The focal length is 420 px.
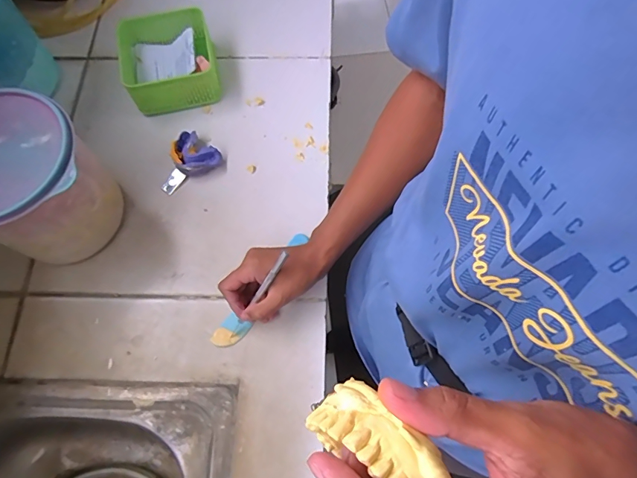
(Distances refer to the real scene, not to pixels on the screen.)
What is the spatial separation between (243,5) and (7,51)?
0.362 meters

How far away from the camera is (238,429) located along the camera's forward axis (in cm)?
47.2

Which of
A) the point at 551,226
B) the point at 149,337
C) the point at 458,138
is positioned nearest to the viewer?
the point at 551,226

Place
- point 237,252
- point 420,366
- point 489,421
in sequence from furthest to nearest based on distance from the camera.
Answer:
point 237,252 → point 420,366 → point 489,421

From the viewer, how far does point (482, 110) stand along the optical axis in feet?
0.713

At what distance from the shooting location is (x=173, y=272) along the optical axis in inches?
21.76

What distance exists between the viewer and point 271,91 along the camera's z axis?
673mm

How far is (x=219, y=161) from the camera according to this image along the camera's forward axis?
1.996 ft

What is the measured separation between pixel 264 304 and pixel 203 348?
0.107 metres

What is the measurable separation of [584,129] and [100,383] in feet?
1.779

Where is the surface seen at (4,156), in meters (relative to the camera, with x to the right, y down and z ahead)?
(-0.336, -0.087, 0.449)

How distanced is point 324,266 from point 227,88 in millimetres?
354

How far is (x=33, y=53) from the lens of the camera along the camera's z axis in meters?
0.619

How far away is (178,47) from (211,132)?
0.149m

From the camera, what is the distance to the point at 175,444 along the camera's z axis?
47.4cm

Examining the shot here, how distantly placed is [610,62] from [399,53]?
0.263m

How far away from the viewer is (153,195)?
596 mm

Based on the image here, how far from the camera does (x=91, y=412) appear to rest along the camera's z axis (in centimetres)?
49.2

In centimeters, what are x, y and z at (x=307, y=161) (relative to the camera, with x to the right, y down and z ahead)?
(-1.6, -11.0, 61.4)

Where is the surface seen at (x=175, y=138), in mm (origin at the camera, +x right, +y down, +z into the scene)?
(-209, -145, 619)

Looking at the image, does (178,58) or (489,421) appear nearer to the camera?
(489,421)

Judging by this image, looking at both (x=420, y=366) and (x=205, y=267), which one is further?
(x=205, y=267)

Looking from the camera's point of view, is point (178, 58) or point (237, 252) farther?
point (178, 58)
